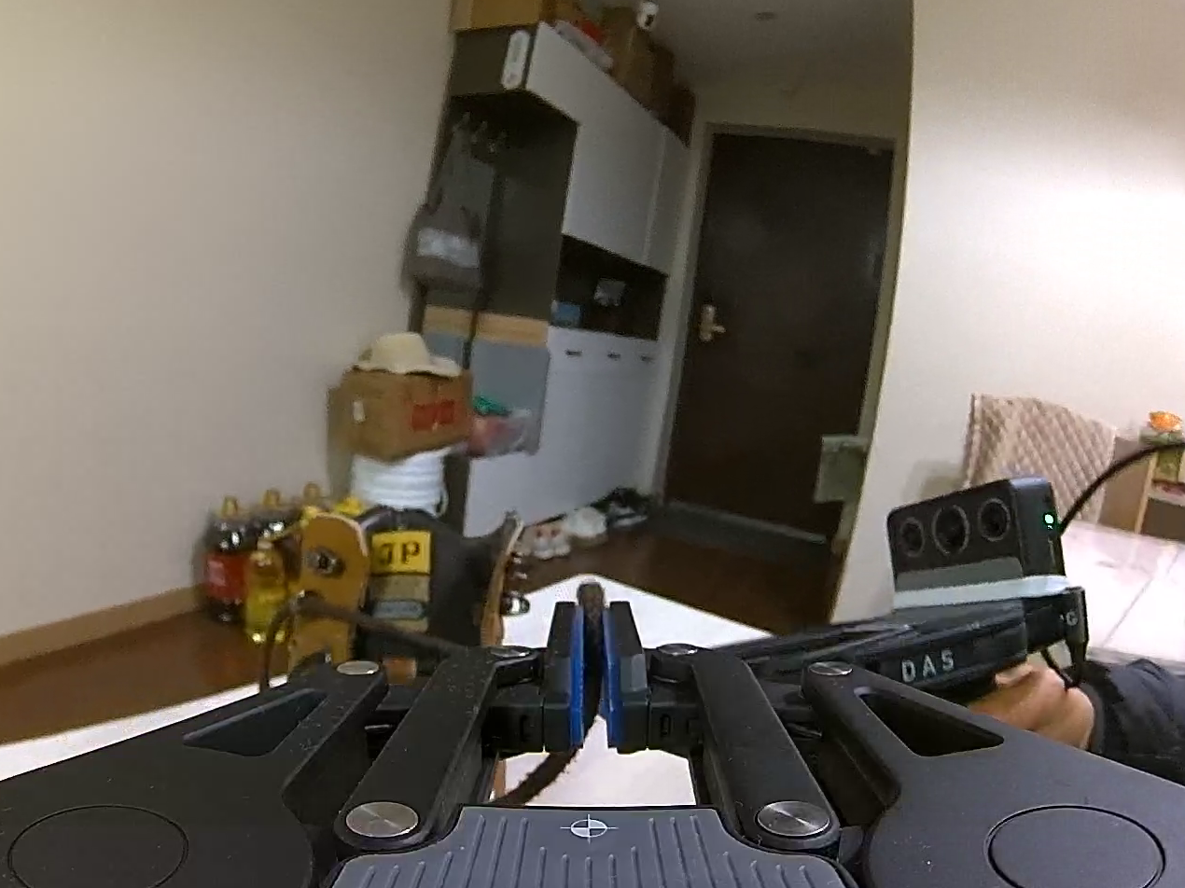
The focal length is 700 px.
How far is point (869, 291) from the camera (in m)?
3.355
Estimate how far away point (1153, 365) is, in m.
1.510
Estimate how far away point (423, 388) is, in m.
2.138
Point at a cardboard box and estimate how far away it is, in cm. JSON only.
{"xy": [385, 416], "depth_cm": 206.2}
